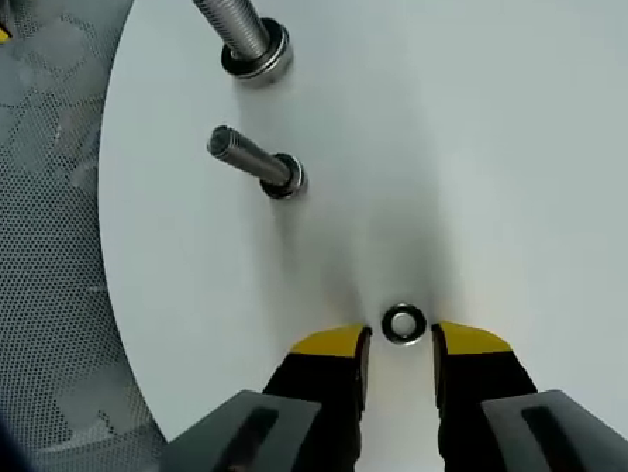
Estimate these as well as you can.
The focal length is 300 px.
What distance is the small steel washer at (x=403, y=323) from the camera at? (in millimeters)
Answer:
About 124 millimeters.
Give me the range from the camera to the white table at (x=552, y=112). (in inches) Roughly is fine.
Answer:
Looks like 4 inches.
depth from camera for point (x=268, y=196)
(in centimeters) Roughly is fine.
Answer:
The depth is 13 centimeters.
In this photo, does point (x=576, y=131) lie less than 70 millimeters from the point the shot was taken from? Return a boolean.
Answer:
false
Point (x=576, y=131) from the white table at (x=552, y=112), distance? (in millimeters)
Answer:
About 18 millimeters.
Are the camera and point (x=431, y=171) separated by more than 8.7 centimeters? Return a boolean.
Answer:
true
